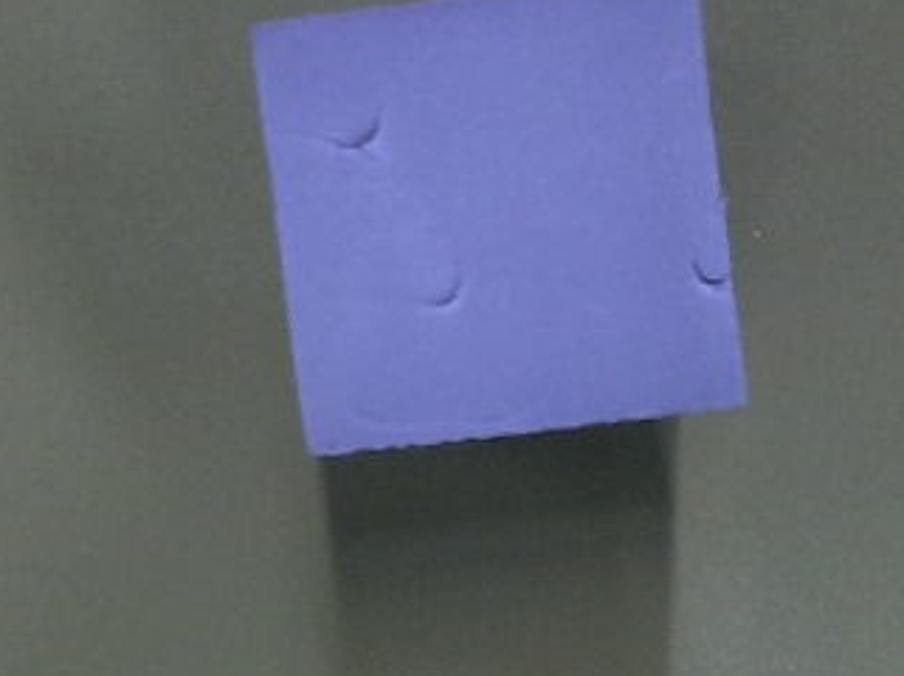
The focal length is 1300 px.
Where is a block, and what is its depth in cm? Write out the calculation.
Location: (497, 161)
Opposite edges: (280, 242), (718, 187)
Size in pixels = sqrt((718 - 280)^2 + (242 - 187)^2) = 441 px
True size: about 6.0 cm
Distance = focal length * true size / size in pixels = 1300 * 6.0 / 441 = 17.7 cm
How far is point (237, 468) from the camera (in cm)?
24.2
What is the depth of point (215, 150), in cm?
23.7
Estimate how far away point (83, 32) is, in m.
0.236
